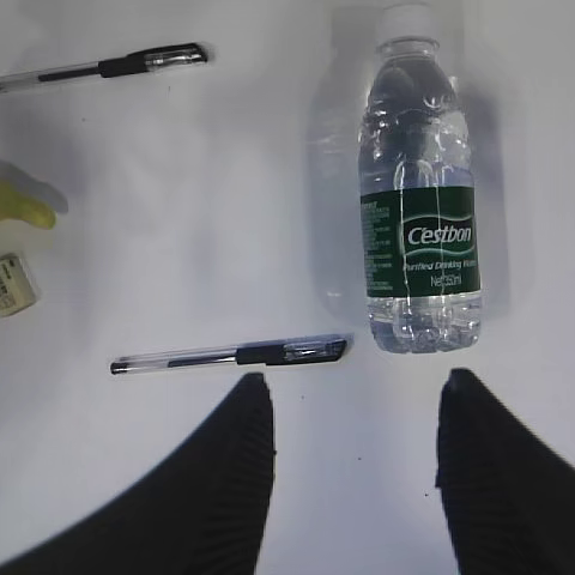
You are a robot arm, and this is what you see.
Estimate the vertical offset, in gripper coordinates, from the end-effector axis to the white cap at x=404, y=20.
Move the gripper 6.2 cm up.
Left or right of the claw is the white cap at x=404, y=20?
Should be right.
